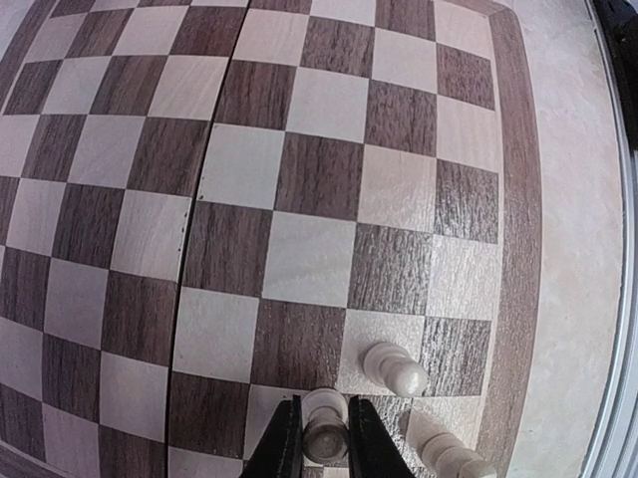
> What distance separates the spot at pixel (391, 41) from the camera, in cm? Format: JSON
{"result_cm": 13.8}
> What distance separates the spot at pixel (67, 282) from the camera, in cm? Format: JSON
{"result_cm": 11.1}
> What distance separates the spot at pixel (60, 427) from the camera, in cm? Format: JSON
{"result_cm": 10.2}
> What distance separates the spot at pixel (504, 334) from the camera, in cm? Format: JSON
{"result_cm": 12.6}
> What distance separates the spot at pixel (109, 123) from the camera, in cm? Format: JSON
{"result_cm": 12.1}
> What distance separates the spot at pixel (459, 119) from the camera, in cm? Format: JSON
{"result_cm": 13.6}
